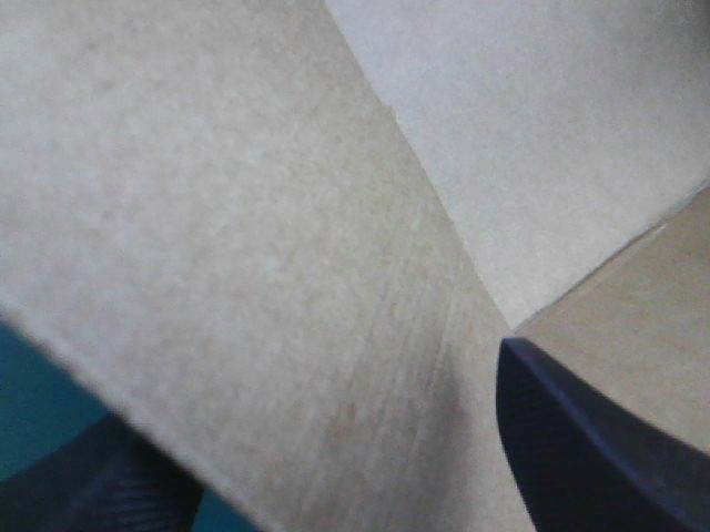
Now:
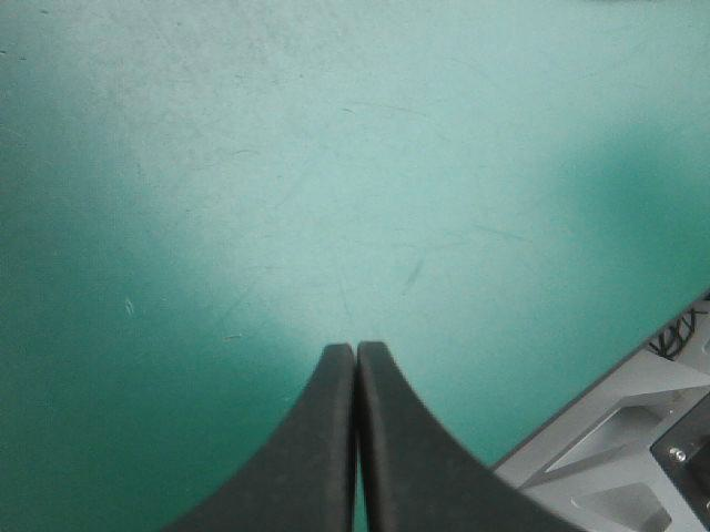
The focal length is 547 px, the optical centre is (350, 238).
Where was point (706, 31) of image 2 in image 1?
out of view
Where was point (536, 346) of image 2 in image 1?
out of view
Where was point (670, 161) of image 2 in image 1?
out of view
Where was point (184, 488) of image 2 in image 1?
out of view
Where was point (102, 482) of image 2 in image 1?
out of view
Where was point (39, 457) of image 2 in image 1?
out of view
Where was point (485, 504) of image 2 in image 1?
on the gripper
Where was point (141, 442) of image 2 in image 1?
out of view
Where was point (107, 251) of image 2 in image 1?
out of view
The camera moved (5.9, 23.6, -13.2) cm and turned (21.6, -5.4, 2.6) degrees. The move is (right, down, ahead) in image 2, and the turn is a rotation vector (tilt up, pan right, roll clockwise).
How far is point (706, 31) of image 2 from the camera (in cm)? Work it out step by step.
Match in image 1: out of view, so can't triangulate
Estimated depth ≈ 35.2 cm
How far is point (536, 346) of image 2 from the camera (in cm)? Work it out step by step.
Match in image 1: out of view, so can't triangulate
Estimated depth ≈ 29.5 cm
